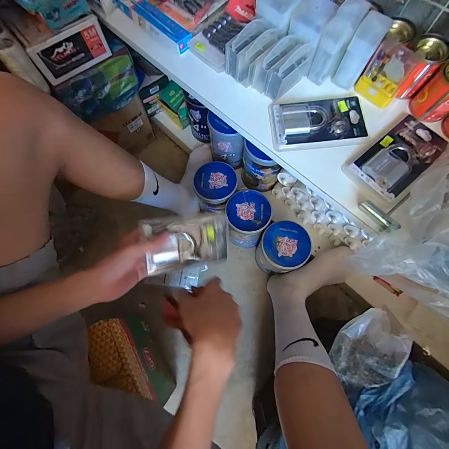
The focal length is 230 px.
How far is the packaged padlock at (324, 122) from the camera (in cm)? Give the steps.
Edge pixels: (271, 128), (364, 119)
True size ≈ 15.5 cm
Apparent size = √((364 - 271)² + (128 - 119)²) = 93 px
Depth = focal length × true size / apparent size = 230 × 15.5 / 93 = 38.3 cm
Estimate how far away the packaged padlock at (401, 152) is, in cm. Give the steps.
Edge pixels: (358, 184), (425, 124)
True size ≈ 14.0 cm
Apparent size = √((425 - 358)² + (184 - 124)²) = 90 px
Depth = focal length × true size / apparent size = 230 × 14.0 / 90 = 35.8 cm
